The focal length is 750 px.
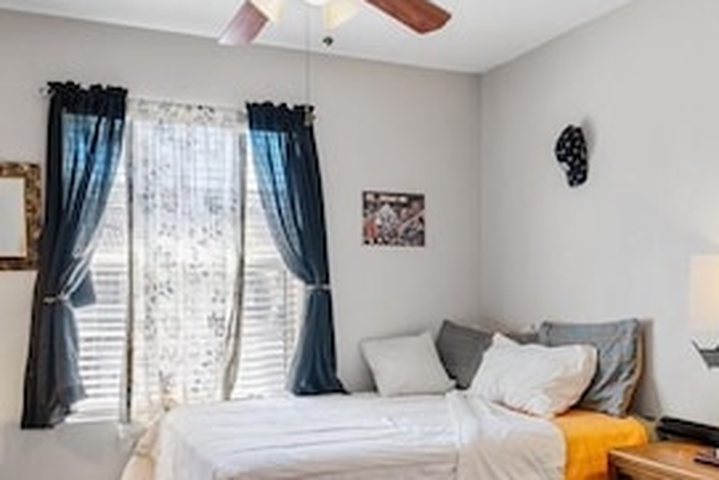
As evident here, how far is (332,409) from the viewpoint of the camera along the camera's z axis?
3686mm

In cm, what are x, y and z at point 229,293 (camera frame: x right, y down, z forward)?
(-73, 30, 417)

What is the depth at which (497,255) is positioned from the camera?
15.6 feet

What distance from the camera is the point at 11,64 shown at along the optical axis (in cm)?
378

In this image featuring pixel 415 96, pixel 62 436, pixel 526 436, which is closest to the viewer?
pixel 526 436

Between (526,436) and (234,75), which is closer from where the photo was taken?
(526,436)

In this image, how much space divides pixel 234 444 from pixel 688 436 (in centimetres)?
192

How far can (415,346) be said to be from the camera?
4463 mm

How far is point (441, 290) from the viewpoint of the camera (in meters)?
4.79

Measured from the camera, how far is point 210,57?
421 cm

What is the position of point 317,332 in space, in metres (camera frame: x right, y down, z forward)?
(-0.24, 0.54, 4.30)

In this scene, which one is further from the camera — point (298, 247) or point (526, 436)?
point (298, 247)

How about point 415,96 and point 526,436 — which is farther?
point 415,96

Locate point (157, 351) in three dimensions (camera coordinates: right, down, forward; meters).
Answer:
(-1.08, 0.60, 3.98)

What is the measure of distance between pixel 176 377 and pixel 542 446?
6.52 ft

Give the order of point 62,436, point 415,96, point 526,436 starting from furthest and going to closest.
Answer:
point 415,96
point 62,436
point 526,436

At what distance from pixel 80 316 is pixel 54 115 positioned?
1.04 meters

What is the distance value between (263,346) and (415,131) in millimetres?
1654

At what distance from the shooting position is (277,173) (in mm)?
4291

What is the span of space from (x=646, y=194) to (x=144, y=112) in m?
2.60

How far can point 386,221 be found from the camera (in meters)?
4.65

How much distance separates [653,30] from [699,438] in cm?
188

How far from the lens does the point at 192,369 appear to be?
4.05 metres
